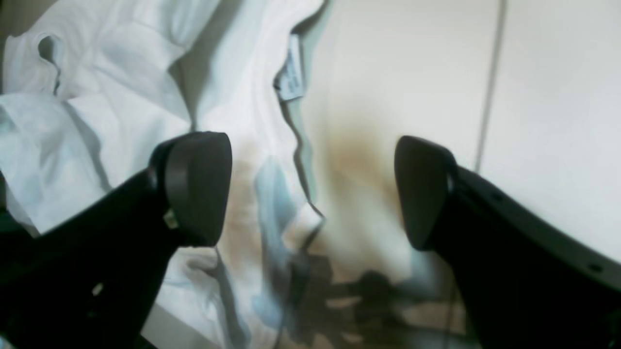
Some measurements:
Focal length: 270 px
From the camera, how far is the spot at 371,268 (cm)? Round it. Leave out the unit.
12

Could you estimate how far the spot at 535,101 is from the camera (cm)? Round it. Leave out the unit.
9

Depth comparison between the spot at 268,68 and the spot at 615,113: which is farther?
spot at 268,68

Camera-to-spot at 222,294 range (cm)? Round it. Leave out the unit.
17

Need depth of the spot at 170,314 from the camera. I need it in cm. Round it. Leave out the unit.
21

